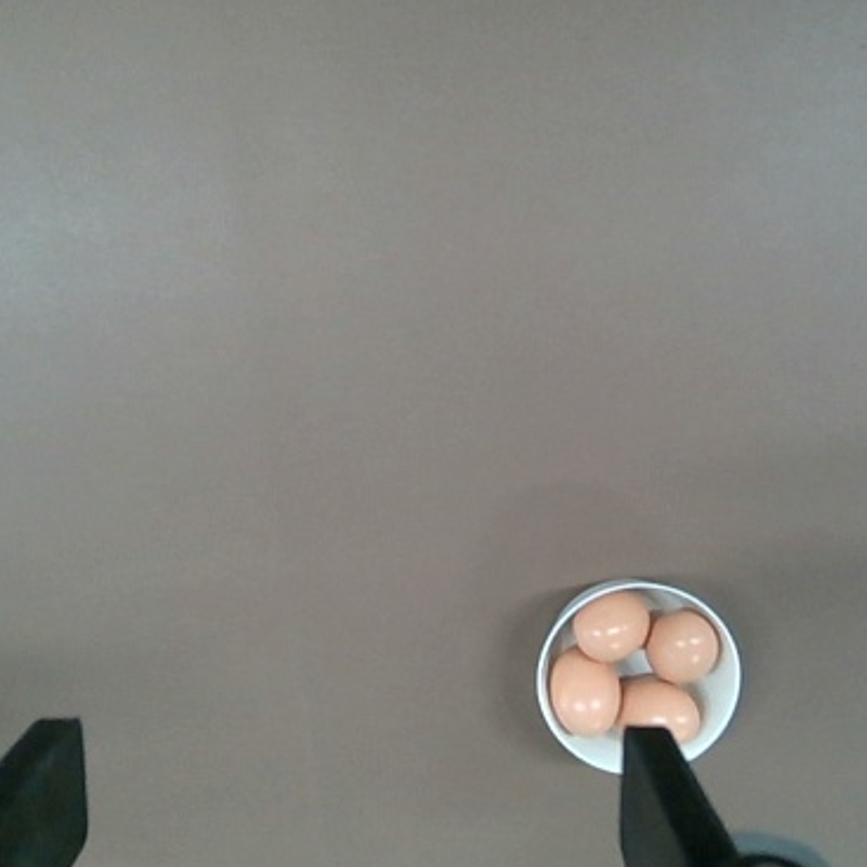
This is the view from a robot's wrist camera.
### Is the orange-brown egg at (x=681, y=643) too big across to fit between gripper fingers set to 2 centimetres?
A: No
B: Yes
B

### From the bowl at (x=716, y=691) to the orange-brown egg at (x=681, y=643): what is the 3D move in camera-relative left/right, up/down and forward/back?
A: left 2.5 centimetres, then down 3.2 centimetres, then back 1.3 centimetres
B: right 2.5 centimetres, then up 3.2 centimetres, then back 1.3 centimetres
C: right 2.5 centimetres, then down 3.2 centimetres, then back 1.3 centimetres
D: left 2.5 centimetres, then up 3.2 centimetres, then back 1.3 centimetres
D

